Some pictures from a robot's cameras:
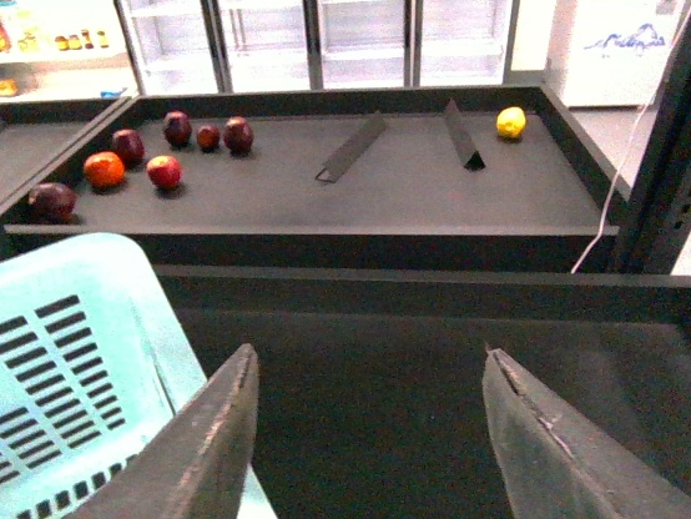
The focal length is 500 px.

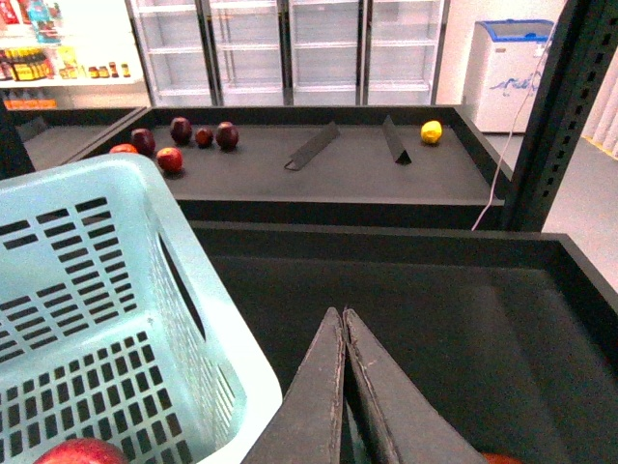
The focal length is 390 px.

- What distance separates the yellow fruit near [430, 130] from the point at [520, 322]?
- about 772 millimetres
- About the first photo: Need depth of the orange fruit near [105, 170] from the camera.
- about 1096 millimetres
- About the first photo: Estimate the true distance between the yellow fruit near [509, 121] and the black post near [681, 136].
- about 608 millimetres
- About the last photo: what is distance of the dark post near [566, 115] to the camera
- about 612 millimetres
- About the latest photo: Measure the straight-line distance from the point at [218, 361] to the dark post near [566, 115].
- about 665 millimetres
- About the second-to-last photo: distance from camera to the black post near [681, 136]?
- about 617 millimetres
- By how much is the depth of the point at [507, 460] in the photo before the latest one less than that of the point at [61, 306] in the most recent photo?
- 274 millimetres
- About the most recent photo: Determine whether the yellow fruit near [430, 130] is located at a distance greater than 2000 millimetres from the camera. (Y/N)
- N
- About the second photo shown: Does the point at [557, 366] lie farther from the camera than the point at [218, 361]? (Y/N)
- Y
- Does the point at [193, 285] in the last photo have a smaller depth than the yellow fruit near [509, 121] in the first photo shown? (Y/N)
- Y
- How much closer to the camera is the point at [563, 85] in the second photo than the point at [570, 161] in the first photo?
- 479 millimetres
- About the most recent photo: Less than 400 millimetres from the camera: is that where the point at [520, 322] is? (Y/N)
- N
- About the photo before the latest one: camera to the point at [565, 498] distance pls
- about 73 millimetres
